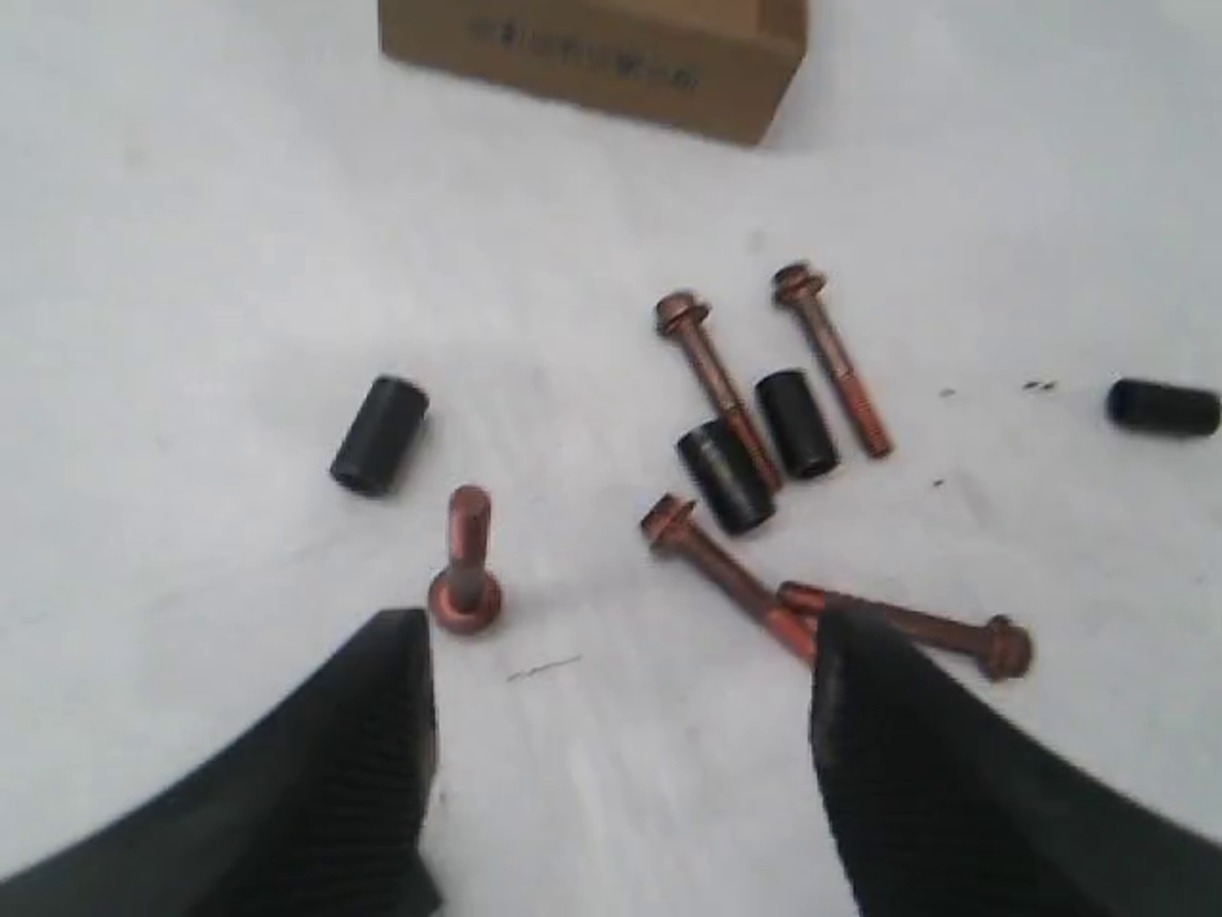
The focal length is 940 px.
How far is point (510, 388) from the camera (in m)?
0.30
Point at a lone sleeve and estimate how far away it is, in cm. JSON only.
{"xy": [380, 434], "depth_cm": 26.8}
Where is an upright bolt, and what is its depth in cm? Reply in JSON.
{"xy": [466, 562], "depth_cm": 22.9}
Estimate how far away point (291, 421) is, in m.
0.28
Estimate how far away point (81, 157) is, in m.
0.31
